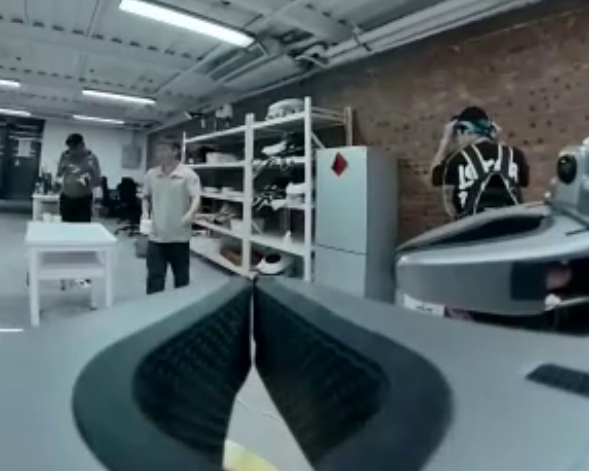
Query: Guess how far point <320, 262> is from the lens. I need it in cm.
Result: 285 centimetres
Query: depth check: point <190, 15> beyond point <258, 258>?
Result: No
Query: Which would the camera see as farther away: point <163, 35> or point <540, 77>?
Result: Point <163, 35>
Query: From where this photo was taken, how far away is point <309, 206>, in cm?
Result: 280 centimetres
Query: Taking depth into account, what's the distance between point <190, 15> and point <258, 258>, in cm?
Result: 279 centimetres
Query: From the camera, how far is point <7, 140>, in cm?
Result: 407 centimetres
